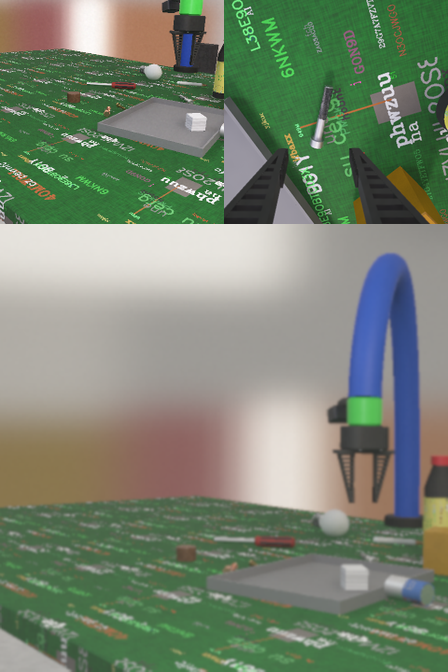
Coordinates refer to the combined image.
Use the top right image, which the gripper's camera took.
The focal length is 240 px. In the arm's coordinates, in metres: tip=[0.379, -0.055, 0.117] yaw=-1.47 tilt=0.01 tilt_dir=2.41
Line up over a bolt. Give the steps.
Bolt: at (321, 118)
Going straight down, the gripper lands at: (319, 101)
Error right in the image: about 0.003 m
Error up in the image: about -0.012 m
Image right, in the arm's axes = (cos(yaw), sin(yaw)) = (cos(-1.47), sin(-1.47)) = (0.101, -0.995)
Image up, in the arm's axes = (-sin(yaw), cos(yaw)) = (0.995, 0.101)
Move = error right * image right + error up * image up = 0.003 * (0.101, -0.995) + (-0.012) * (0.995, 0.101) = (-0.012, -0.004) m
Target = tip + move = (0.379, -0.055) + (-0.012, -0.004) = (0.367, -0.059) m
Length of the move = sqrt((-0.012)^2 + (-0.004)^2) = 0.013 m
Already lined up (within 0.02 m)? 0.013 < 0.02, so yes
